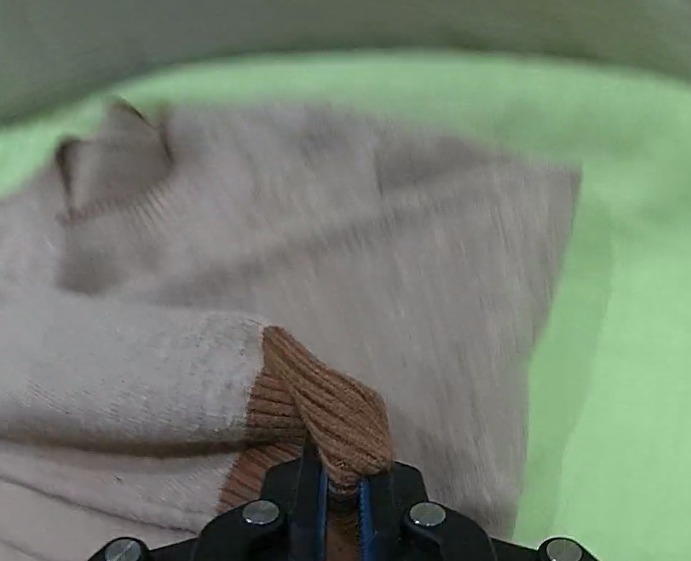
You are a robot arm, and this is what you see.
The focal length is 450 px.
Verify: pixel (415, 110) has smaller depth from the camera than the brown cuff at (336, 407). no
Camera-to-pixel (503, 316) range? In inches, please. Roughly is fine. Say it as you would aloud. five inches
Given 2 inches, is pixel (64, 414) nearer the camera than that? no
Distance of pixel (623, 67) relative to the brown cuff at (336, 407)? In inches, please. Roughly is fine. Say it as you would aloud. eight inches
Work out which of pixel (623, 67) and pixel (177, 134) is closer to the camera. pixel (623, 67)
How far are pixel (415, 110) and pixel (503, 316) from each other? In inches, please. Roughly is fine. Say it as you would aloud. four inches
